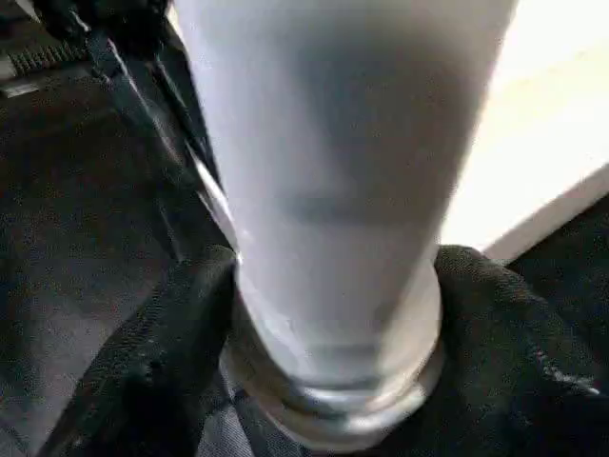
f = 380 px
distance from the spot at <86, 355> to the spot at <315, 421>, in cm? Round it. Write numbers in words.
nine centimetres
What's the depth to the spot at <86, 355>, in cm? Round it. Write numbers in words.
twelve centimetres
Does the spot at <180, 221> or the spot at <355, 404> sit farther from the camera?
the spot at <180, 221>
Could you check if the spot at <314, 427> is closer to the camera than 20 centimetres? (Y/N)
Y
